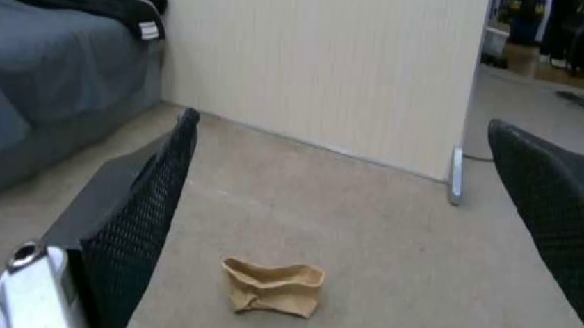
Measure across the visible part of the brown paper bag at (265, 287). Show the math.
Physical span ≈ 18.1 cm
Edges: (226, 284), (319, 293)
Span in the image = √((319 - 226)² + (293 - 284)²) = 93 px
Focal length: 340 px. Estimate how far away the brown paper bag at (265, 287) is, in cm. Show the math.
Distance = focal length × physical span / span in the image = 340 × 18.1 / 93 = 66.2 cm
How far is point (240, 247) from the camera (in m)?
0.819
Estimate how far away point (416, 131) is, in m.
1.261
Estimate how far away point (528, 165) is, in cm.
9.8
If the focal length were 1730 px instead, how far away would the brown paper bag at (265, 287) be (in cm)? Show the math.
Distance = focal length × physical span / span in the image = 1730 × 18.1 / 93 = 336.7 cm
